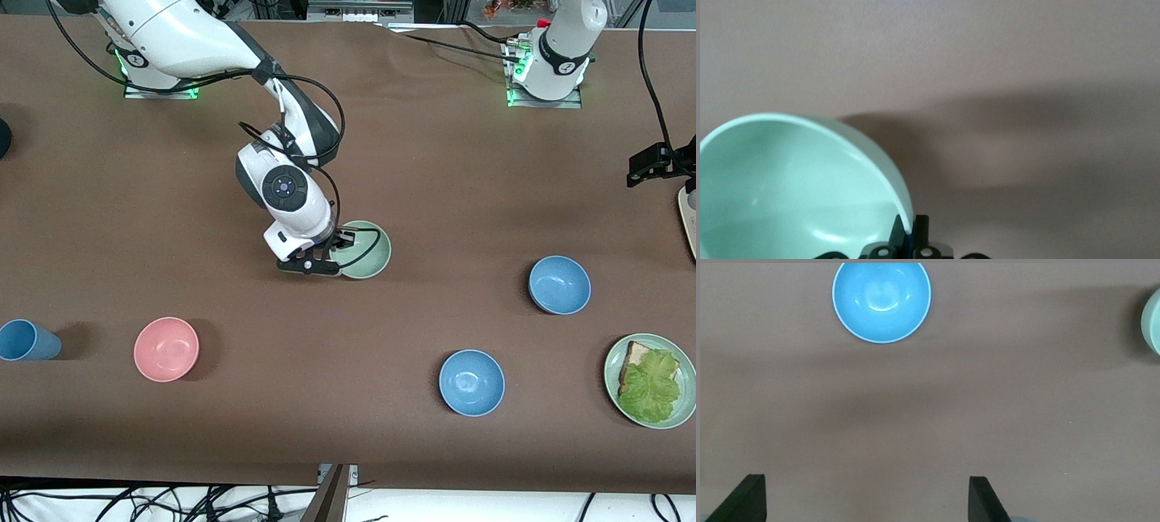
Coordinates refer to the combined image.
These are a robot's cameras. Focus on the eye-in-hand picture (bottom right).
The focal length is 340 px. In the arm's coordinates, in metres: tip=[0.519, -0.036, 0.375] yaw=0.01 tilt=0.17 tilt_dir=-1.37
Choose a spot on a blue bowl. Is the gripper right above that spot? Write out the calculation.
Blue bowl: at (882, 293)
Going straight down, the gripper lands at: (875, 337)
Offset right in the picture ≈ 0.012 m
Offset up in the picture ≈ 0.059 m
Picture right, in the arm's axes = (cos(yaw), sin(yaw)) = (cos(0.01), sin(0.01)) = (1.000, 0.010)
Picture up, in the arm's axes = (-sin(yaw), cos(yaw)) = (-0.010, 1.000)
Move = offset right × picture right + offset up × picture up = 0.012 × (1.000, 0.010) + 0.059 × (-0.010, 1.000) = (0.011, 0.059) m
Goal = tip + move = (0.519, -0.036) + (0.011, 0.059) = (0.530, 0.023) m
Length of the move = √(0.011² + 0.059²) = 0.060 m
Lined up (within 0.02 m)? 0.060 ≥ 0.02, so no
